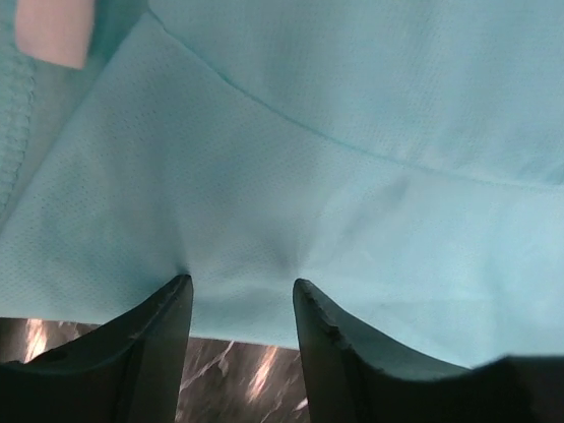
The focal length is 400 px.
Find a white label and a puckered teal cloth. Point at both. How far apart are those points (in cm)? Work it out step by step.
White label: at (53, 25), depth ~ 9.9 cm
Puckered teal cloth: at (347, 143), depth ~ 13.3 cm
Offset across the image ~ 8.5 cm
Depth offset = 13.3 - 9.9 = 3.4 cm
Total distance = sqrt(offset across the image**2 + depth offset**2) = sqrt(8.5**2 + 3.4**2) = 9.2 cm
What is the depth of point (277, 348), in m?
0.18
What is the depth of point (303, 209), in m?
0.14
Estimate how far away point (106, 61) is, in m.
0.11
